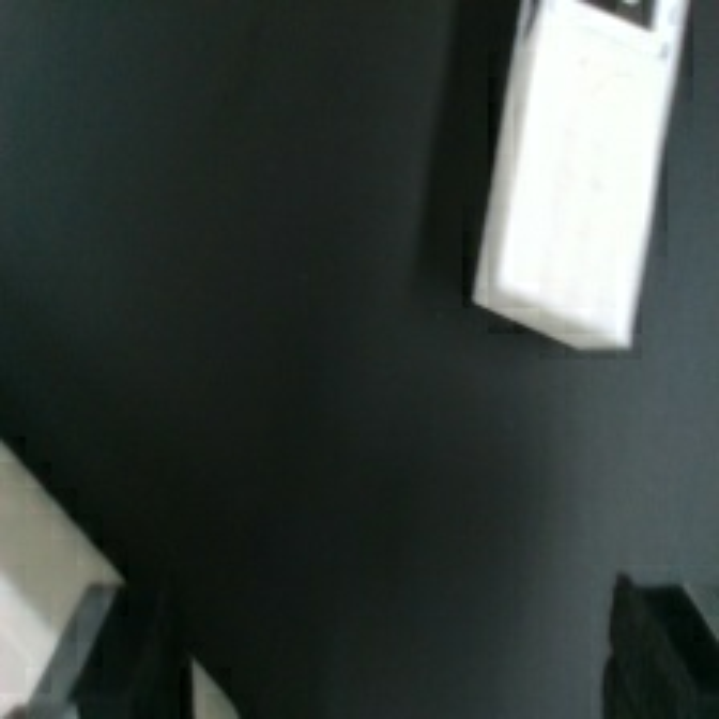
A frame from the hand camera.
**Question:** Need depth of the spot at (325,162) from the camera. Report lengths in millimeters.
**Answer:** 146 millimeters

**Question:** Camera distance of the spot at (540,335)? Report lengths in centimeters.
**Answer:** 14.4 centimeters

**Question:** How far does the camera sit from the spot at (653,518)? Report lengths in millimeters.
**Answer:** 143 millimeters

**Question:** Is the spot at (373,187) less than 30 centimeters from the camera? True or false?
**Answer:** true

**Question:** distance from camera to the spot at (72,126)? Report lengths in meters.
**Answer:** 0.148 meters

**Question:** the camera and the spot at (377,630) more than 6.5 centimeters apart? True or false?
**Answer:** true

